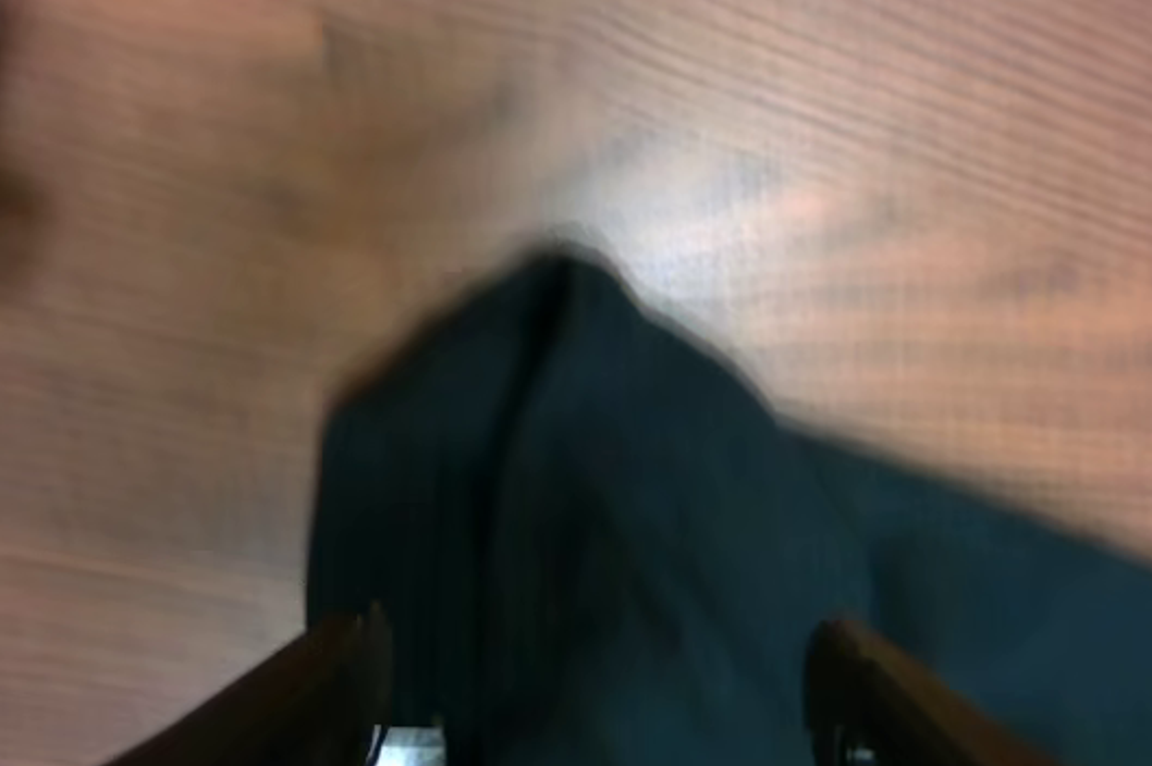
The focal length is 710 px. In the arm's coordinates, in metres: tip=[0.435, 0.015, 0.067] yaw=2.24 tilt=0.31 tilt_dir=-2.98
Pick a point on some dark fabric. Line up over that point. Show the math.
Dark fabric: pixel (608, 538)
Spot straight below the gripper: (552, 479)
Error right in the picture ~ 0.014 m
Error up in the picture ~ -0.016 m
Picture right, in the arm's axes = (cos(yaw), sin(yaw)) = (cos(2.24), sin(2.24)) = (-0.620, 0.784)
Picture up, in the arm's axes = (-sin(yaw), cos(yaw)) = (-0.784, -0.620)
Move = error right * picture right + error up * picture up = 0.014 * (-0.620, 0.784) + (-0.016) * (-0.784, -0.620) = (0.004, 0.021) m
Target = tip + move = (0.435, 0.015) + (0.004, 0.021) = (0.439, 0.036) m
Length of the move = sqrt(0.004**2 + 0.021**2) = 0.021 m
Lined up before the move (within 0.02 m)? 0.021 >= 0.02, so no
